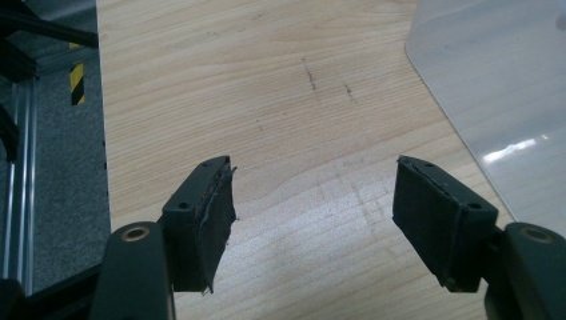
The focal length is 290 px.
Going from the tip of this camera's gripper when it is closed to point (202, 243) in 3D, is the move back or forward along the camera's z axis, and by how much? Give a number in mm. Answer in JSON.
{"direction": "back", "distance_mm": 41}

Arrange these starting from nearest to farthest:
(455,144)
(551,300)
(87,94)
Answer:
(551,300), (455,144), (87,94)

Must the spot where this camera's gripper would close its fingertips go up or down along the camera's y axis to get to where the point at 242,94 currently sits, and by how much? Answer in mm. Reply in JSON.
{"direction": "up", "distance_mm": 53}

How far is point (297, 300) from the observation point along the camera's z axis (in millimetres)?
149

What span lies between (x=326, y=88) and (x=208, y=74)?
8.8 centimetres

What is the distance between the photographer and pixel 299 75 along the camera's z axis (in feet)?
0.669

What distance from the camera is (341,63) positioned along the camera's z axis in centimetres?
20.3

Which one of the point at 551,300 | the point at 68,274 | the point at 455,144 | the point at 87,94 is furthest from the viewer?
the point at 87,94

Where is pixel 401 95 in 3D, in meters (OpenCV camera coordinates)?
(0.076, -0.042, 0.188)

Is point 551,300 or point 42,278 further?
point 42,278

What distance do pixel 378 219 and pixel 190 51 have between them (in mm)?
184

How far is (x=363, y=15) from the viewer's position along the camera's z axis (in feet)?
0.714

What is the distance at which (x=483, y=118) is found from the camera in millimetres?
174

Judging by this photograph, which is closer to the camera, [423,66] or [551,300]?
[551,300]

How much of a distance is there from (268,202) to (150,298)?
12.3cm

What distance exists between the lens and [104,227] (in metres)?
0.819

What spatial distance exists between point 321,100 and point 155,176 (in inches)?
4.69

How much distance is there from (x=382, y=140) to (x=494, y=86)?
0.081 m

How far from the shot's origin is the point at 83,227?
0.827 m

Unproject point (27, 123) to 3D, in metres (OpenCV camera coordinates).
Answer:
(-0.884, -0.124, 0.992)

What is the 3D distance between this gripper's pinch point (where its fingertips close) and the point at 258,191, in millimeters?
67

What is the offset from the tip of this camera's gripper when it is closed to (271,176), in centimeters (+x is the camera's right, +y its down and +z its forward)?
(-1.7, 0.3, 6.4)

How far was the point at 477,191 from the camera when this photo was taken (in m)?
0.159

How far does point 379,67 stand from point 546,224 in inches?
5.08

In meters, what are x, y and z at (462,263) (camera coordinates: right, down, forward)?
(0.045, 0.026, 0.073)

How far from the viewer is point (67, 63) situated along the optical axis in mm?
1070

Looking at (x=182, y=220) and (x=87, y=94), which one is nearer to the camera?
(x=182, y=220)
